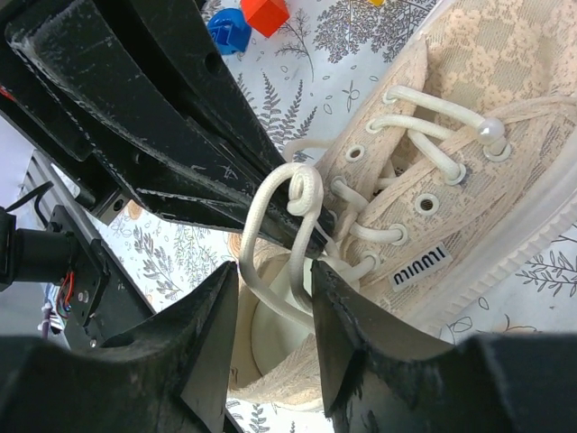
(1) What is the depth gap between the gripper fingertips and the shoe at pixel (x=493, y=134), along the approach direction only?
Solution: 2.8 centimeters
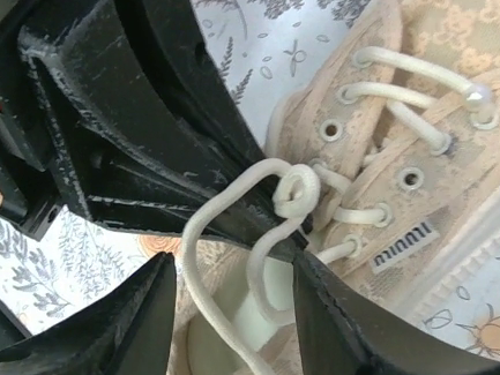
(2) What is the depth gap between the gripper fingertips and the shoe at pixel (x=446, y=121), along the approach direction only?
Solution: 4.7 centimeters
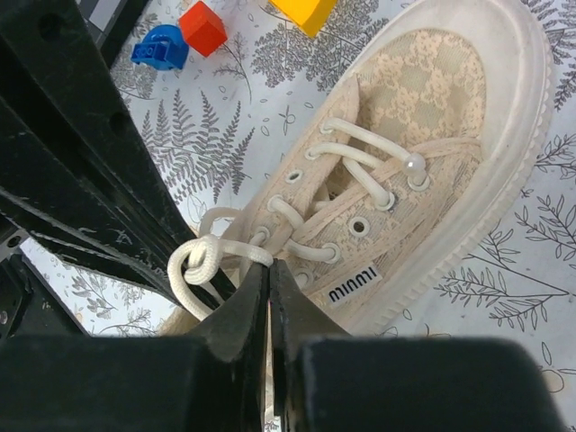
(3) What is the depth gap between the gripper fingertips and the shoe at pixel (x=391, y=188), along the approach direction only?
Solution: 3.3 centimeters
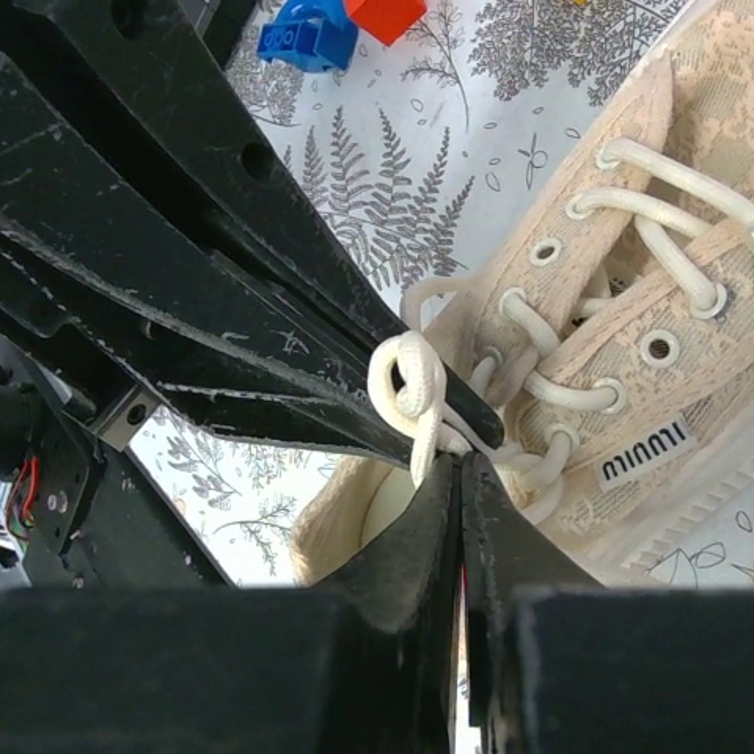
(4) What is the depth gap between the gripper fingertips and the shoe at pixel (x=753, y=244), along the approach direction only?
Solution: 3.4 centimeters
